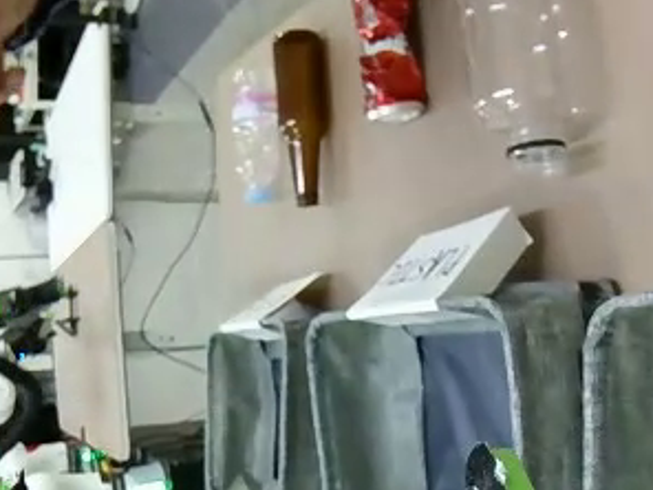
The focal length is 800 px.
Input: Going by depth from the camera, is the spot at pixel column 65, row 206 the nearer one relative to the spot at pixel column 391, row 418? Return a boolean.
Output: False
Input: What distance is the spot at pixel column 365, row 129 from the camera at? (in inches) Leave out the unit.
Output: 32.1
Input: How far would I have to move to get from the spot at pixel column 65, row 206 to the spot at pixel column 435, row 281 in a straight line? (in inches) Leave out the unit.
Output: 92.1
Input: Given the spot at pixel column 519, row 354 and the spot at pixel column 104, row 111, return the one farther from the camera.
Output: spot at pixel column 104, row 111
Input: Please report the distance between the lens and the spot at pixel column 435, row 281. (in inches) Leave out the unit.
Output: 21.6
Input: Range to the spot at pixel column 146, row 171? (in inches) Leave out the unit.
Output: 103.5
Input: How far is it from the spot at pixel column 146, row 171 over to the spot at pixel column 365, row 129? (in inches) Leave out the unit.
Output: 75.9
